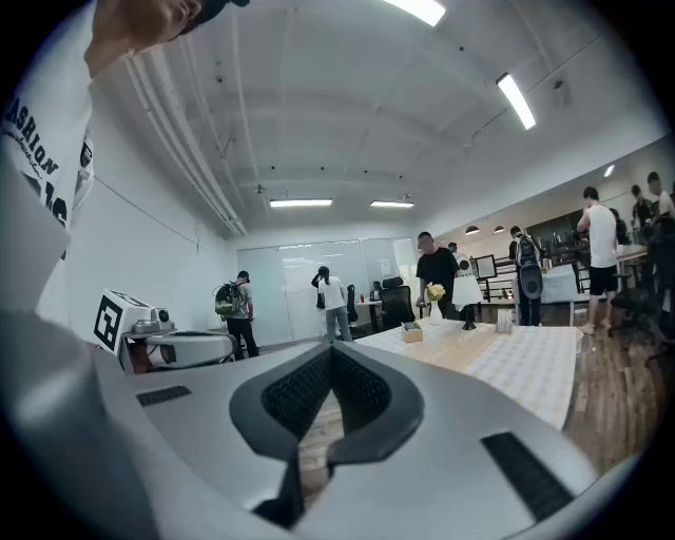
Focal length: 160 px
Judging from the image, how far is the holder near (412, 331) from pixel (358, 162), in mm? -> approximately 3443 mm
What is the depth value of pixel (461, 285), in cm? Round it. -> approximately 90 cm
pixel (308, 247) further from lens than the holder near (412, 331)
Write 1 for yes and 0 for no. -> 1
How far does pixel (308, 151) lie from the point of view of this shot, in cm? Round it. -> approximately 261 cm
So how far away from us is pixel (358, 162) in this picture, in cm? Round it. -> approximately 311 cm
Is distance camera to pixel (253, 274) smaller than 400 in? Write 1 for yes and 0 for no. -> 1
